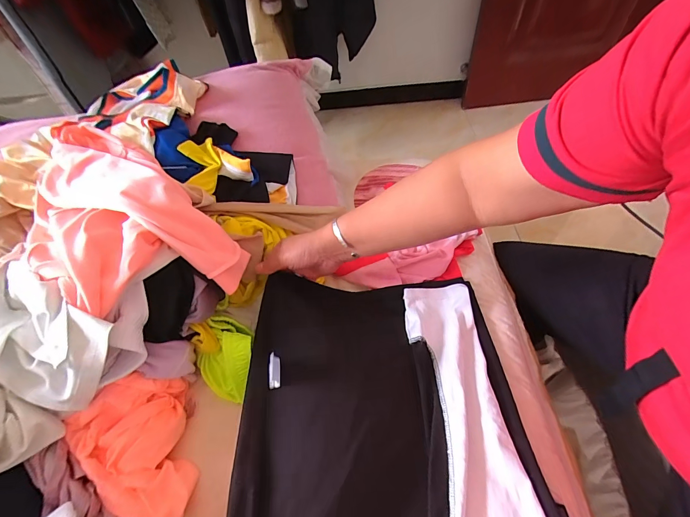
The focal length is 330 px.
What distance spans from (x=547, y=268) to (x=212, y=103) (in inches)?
26.41

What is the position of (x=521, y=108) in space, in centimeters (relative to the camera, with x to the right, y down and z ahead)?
(85.4, -72.4, 161.2)

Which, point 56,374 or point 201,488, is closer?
point 56,374

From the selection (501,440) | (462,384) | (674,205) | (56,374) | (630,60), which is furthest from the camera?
(462,384)

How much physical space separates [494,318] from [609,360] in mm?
176

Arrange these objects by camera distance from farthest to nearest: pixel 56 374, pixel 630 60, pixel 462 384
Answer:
pixel 462 384, pixel 56 374, pixel 630 60

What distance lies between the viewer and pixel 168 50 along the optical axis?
1.276 metres

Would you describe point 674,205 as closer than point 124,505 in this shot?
Yes

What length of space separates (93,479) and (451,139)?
64.27 inches

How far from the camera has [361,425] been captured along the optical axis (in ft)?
1.329

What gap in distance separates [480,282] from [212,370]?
17.09 inches

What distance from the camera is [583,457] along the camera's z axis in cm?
75.8

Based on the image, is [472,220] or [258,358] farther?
[258,358]

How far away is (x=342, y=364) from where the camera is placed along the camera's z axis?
1.459ft

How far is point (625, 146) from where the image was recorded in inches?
8.75

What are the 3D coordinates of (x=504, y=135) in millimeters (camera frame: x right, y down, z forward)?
(151, -116, 315)

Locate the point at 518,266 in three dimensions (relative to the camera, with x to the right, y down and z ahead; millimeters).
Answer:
(318, 15, 611)

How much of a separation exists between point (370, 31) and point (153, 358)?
143.4cm

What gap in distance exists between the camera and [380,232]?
1.346 ft

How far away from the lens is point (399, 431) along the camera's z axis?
412 millimetres

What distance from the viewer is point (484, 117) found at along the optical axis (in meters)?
1.608

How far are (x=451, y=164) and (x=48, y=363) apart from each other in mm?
470

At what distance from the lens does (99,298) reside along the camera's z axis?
0.359 meters
